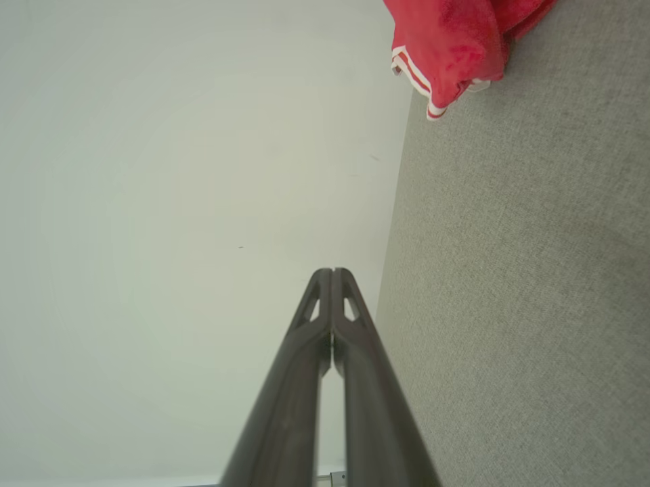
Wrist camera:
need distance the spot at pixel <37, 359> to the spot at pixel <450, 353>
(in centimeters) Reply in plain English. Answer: Straight-line distance, the spot at pixel <37, 359> to the spot at pixel <450, 353>: 78.9cm.
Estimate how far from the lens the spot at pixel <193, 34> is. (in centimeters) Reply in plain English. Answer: The spot at pixel <193, 34> is at a depth of 45.7cm.
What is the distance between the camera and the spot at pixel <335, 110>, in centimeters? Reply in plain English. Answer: The range from the camera to the spot at pixel <335, 110> is 51.2cm.
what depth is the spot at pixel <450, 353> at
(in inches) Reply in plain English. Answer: The spot at pixel <450, 353> lies at roughly 10.1in from the camera.
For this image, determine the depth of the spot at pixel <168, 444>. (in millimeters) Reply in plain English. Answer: The distance from the camera to the spot at pixel <168, 444> is 805mm.
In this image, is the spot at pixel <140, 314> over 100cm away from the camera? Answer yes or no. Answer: no
